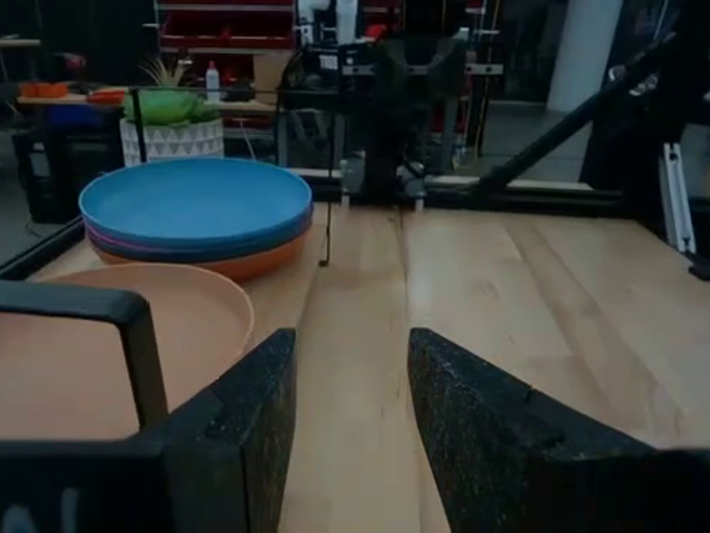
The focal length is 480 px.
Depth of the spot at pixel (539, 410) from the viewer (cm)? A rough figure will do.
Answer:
It's roughly 7 centimetres from the lens.
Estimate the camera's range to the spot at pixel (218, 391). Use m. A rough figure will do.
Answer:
0.07 metres.
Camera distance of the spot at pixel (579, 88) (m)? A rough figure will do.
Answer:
About 4.42 metres from the camera.
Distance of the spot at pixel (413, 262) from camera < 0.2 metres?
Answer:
No
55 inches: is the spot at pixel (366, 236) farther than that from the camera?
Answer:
No
